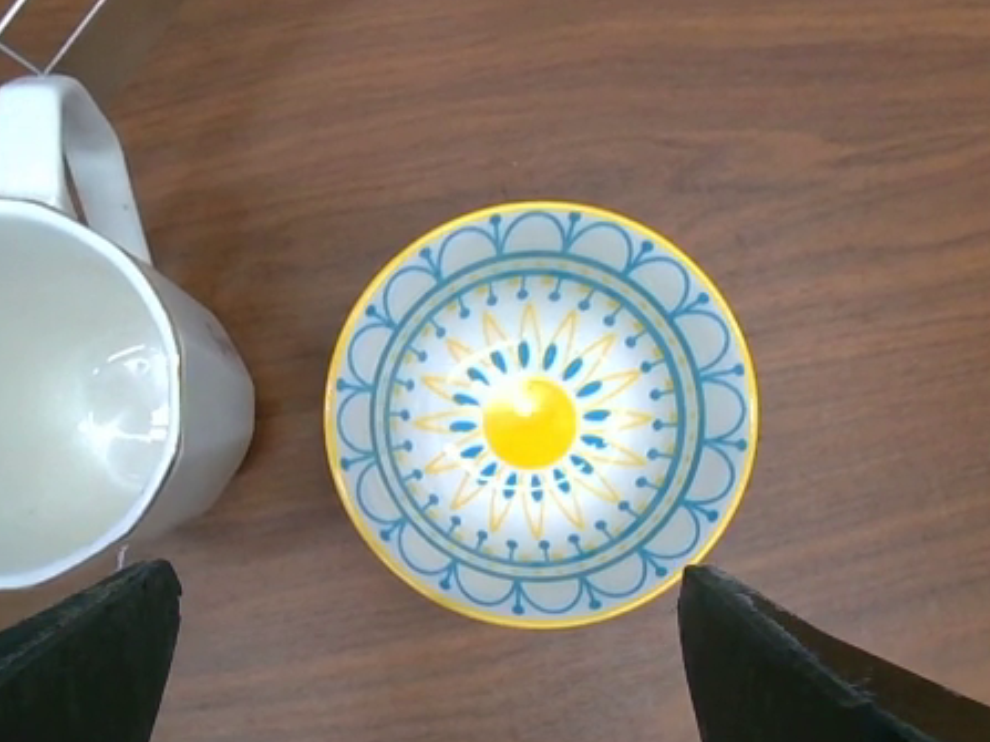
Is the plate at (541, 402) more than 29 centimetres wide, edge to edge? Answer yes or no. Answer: no
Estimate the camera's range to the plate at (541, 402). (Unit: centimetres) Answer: 28.7 centimetres
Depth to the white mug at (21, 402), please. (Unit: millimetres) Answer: 255 millimetres
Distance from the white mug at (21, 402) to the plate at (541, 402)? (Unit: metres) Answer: 0.160 metres
